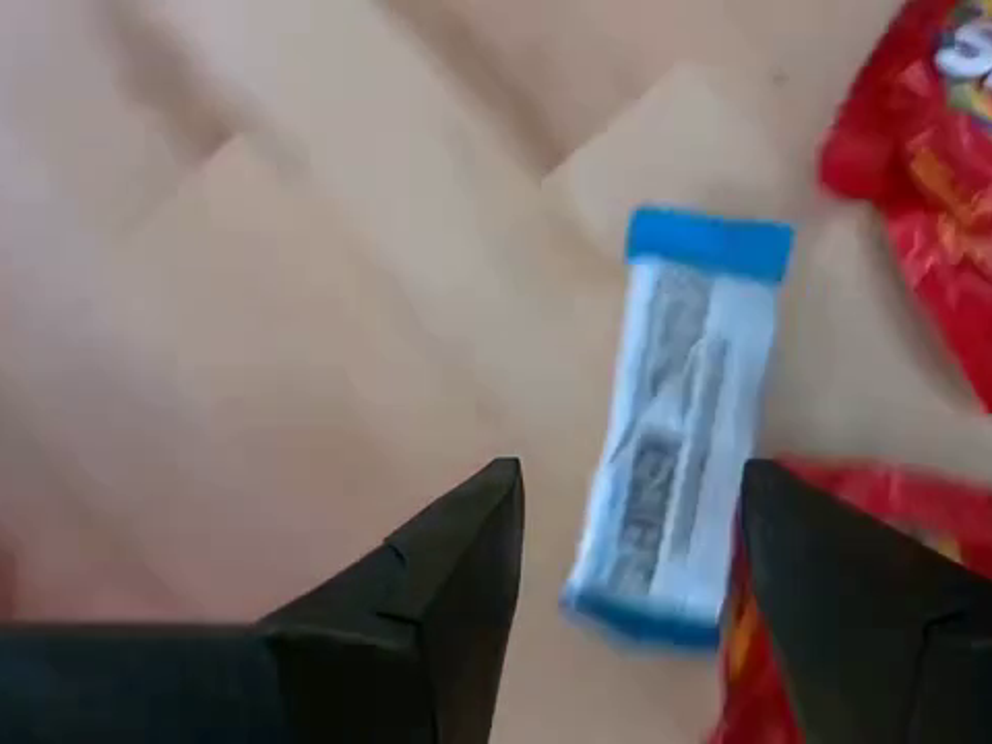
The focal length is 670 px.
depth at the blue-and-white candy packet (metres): 0.14
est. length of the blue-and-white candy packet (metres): 0.09
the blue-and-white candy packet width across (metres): 0.03
